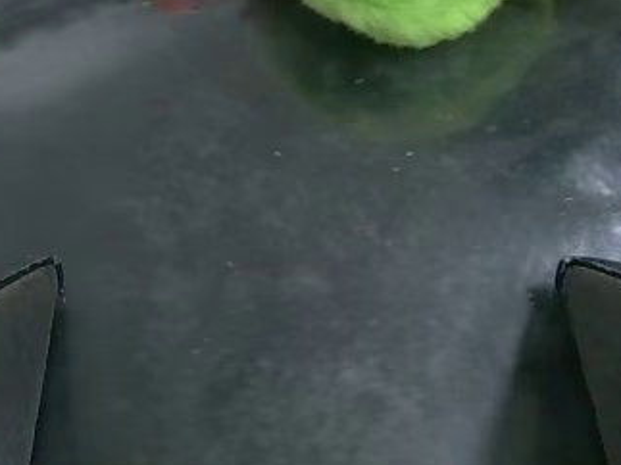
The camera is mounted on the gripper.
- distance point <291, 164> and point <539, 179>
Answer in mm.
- Roughly 39 millimetres in a straight line.
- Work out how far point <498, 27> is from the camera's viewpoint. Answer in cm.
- 14.1 centimetres or so.
